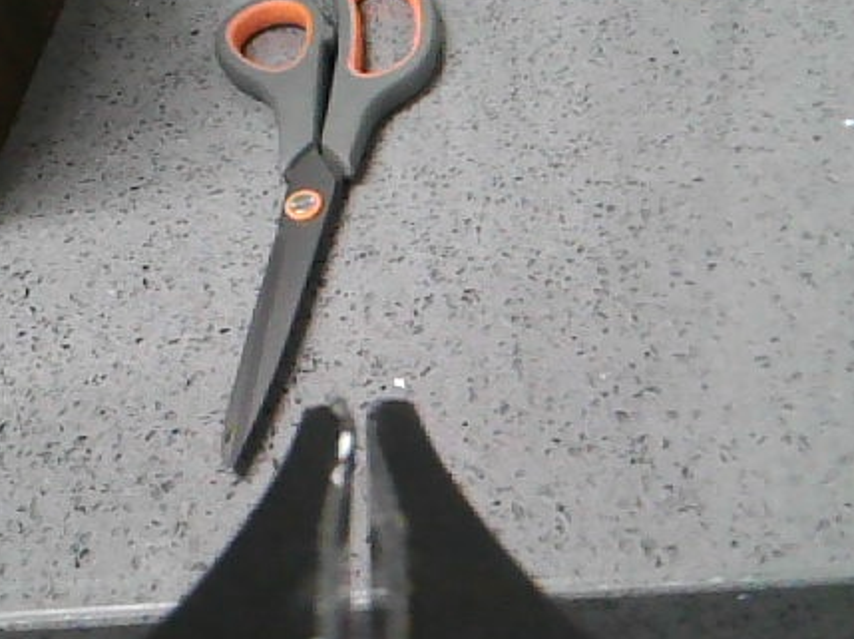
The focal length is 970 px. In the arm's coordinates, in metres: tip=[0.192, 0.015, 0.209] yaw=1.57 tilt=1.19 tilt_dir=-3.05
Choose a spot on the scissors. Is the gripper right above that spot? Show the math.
Scissors: pixel (321, 162)
Going straight down, the gripper lands: below the image
Gap right in the image ≈ -0.027 m
Gap up in the image ≈ 0.158 m
Image right, in the arm's axes = (cos(yaw), sin(yaw)) = (cos(1.57), sin(1.57)) = (0.001, 1.000)
Image up, in the arm's axes = (-sin(yaw), cos(yaw)) = (-1.000, 0.001)
Move = gap right * image right + gap up * image up = -0.027 * (0.001, 1.000) + 0.158 * (-1.000, 0.001) = (-0.158, -0.027) m
Target = tip + move = (0.192, 0.015) + (-0.158, -0.027) = (0.034, -0.012) m
Distance to move = sqrt((-0.158)^2 + (-0.027)^2) = 0.160 m
Lined up (within 0.02 m)? 0.160 >= 0.02, so no
